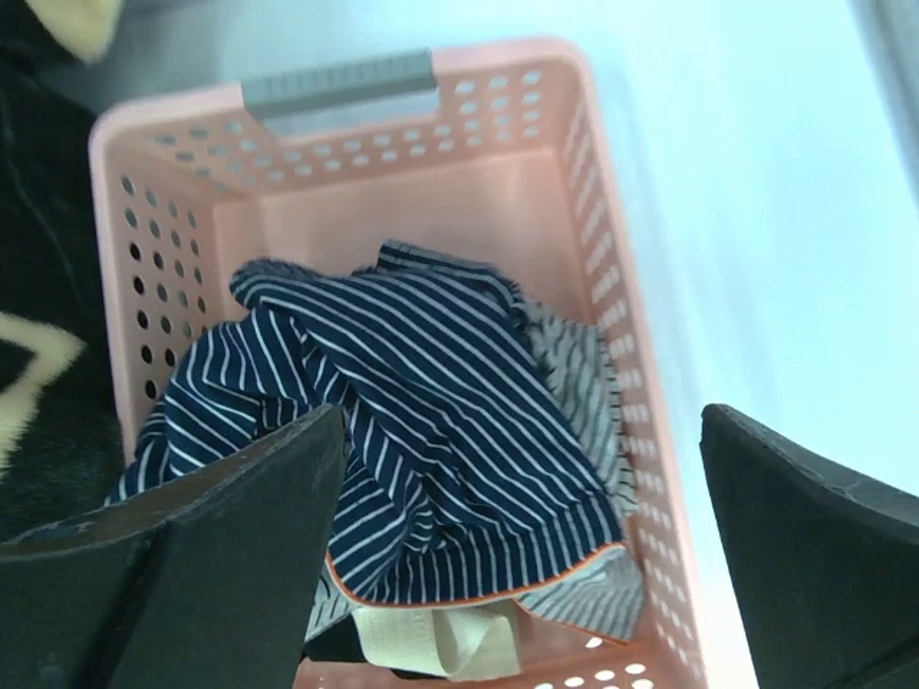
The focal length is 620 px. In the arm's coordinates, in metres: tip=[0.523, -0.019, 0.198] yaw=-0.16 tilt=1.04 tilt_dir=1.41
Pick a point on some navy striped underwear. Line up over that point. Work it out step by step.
Navy striped underwear: pixel (409, 418)
Where the gripper would land: (522, 426)
Gap right in the picture: about -0.042 m
Gap up in the picture: about 0.001 m
Picture right, in the arm's axes = (cos(yaw), sin(yaw)) = (cos(-0.16), sin(-0.16)) = (0.987, -0.159)
Picture up, in the arm's axes = (-sin(yaw), cos(yaw)) = (0.159, 0.987)
Move = gap right * picture right + gap up * picture up = -0.042 * (0.987, -0.159) + 0.001 * (0.159, 0.987) = (-0.041, 0.008) m
Target = tip + move = (0.523, -0.019) + (-0.041, 0.008) = (0.482, -0.011) m
Distance to move = sqrt((-0.041)^2 + 0.008^2) = 0.042 m
Already lined up (within 0.02 m)? 0.042 >= 0.02, so no
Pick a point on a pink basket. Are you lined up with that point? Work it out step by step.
Pink basket: pixel (612, 246)
Where the gripper would land: (522, 426)
Gap right in the picture: about 0.037 m
Gap up in the picture: about 0.074 m
Picture right, in the arm's axes = (cos(yaw), sin(yaw)) = (cos(-0.16), sin(-0.16)) = (0.987, -0.159)
Picture up, in the arm's axes = (-sin(yaw), cos(yaw)) = (0.159, 0.987)
Move = gap right * picture right + gap up * picture up = 0.037 * (0.987, -0.159) + 0.074 * (0.159, 0.987) = (0.048, 0.067) m
Target = tip + move = (0.523, -0.019) + (0.048, 0.067) = (0.571, 0.048) m
Distance to move = sqrt(0.048^2 + 0.067^2) = 0.082 m
Lined up (within 0.02 m)? 0.082 >= 0.02, so no
